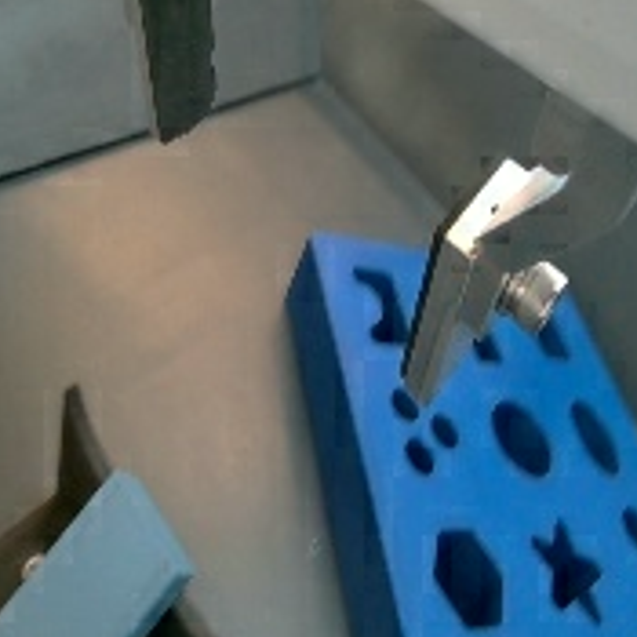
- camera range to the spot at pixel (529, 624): 30 cm.
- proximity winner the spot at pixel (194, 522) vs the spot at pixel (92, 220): The spot at pixel (194, 522).
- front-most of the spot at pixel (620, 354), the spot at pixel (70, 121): The spot at pixel (70, 121).
